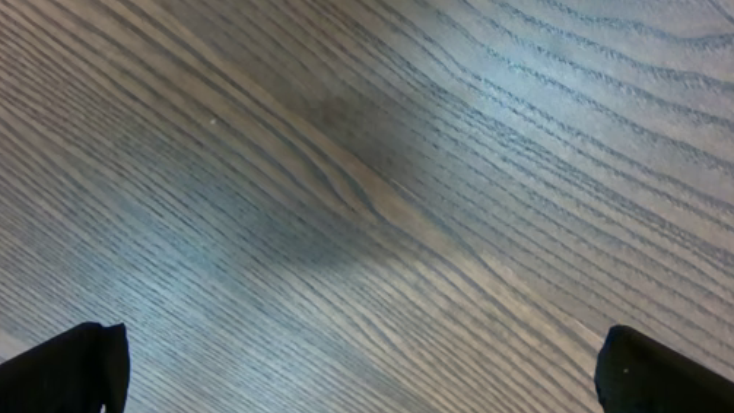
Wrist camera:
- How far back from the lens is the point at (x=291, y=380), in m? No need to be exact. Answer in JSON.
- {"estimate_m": 0.22}
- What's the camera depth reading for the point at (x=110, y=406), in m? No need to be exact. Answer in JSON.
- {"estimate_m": 0.09}
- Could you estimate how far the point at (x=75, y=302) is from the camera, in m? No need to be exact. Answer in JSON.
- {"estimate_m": 0.20}
